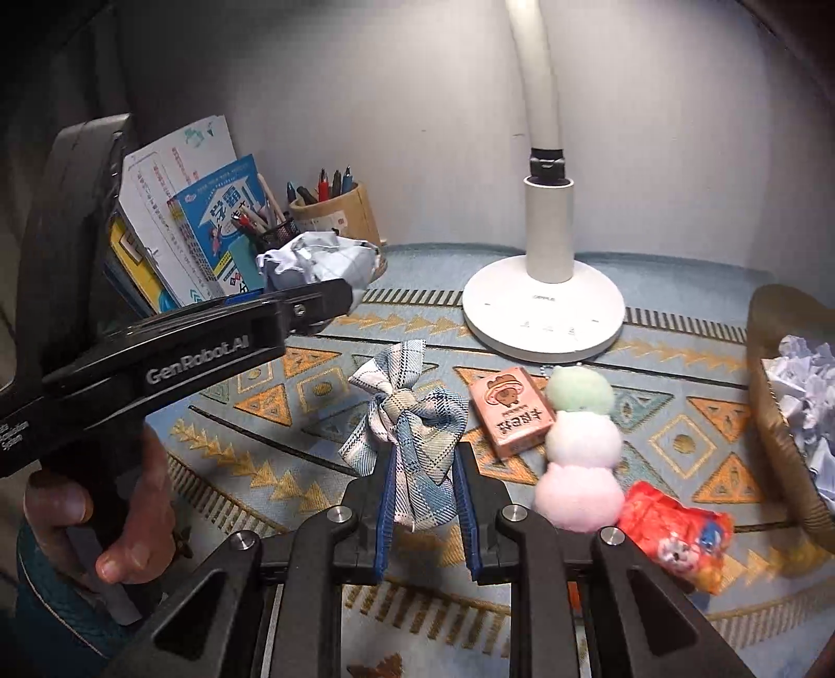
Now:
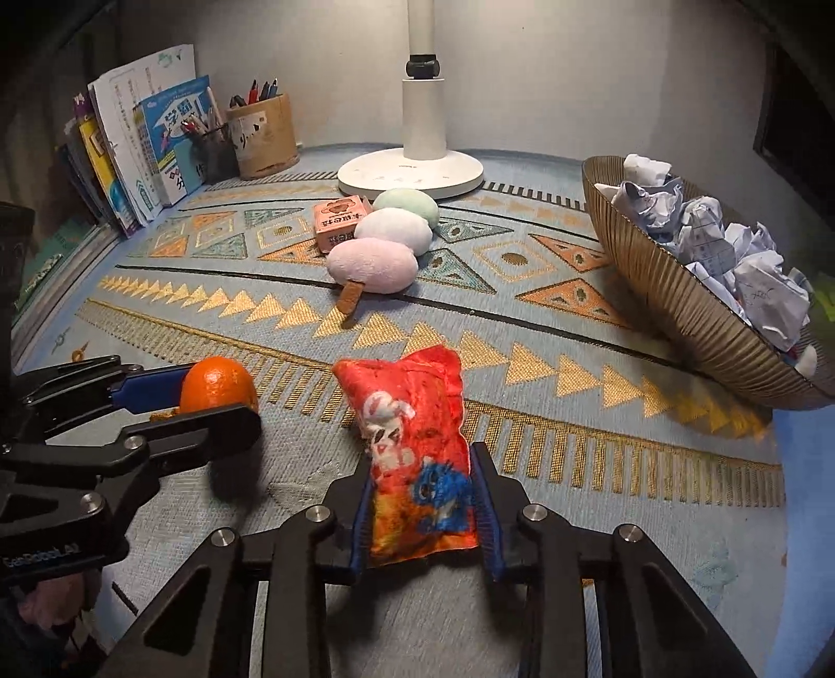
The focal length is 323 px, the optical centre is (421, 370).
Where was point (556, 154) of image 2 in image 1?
[673, 254]
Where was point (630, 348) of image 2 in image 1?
[765, 522]
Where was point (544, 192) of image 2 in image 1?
[676, 315]
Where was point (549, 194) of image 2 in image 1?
[681, 317]
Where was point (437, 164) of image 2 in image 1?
[576, 295]
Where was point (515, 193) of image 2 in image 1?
[655, 325]
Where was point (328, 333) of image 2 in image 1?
hidden
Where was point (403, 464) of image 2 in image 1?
out of view
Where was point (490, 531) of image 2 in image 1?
on the gripper
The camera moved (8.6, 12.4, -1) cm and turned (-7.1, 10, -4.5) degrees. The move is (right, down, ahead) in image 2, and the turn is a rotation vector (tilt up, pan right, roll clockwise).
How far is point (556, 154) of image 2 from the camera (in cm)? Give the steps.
Match in image 1: (673, 254)
Lens distortion: too large to triangulate
Estimated depth ~ 31.7 cm
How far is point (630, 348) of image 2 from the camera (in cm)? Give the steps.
Match in image 1: (765, 522)
Lens distortion: too large to triangulate
Estimated depth ~ 16.7 cm
